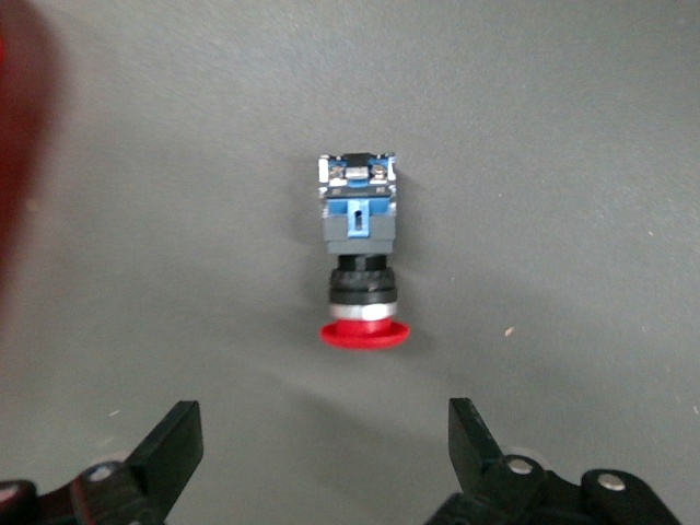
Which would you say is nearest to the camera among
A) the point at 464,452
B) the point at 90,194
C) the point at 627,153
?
the point at 464,452

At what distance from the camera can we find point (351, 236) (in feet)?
0.546

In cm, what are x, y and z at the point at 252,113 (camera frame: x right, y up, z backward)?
(-4.7, 7.1, -19.5)

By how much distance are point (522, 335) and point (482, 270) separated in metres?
0.037

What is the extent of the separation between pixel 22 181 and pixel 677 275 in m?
0.316

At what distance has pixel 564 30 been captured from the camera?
0.179 meters

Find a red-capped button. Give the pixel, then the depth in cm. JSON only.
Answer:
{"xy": [361, 261], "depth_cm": 17.0}

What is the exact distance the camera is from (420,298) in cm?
20.4

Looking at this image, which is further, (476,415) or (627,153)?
(627,153)

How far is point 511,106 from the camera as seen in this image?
0.610 ft

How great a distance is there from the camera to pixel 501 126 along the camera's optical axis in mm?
188

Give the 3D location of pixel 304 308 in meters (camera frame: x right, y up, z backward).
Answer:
(-0.024, -0.021, -0.210)

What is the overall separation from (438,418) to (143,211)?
0.180 meters

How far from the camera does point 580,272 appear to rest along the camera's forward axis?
0.197 m

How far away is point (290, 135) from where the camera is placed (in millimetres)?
195

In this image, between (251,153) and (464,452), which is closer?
(464,452)

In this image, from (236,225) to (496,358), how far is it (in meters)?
0.142

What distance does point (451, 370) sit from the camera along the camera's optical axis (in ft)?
0.689
